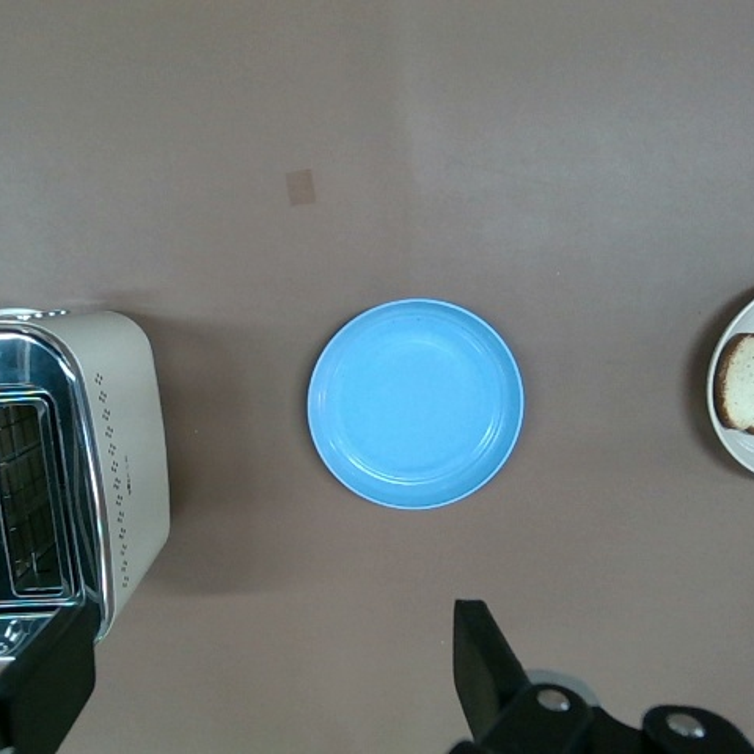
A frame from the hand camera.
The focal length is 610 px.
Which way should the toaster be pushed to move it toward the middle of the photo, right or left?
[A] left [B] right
[B]
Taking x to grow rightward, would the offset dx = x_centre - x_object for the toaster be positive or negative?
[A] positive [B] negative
[A]
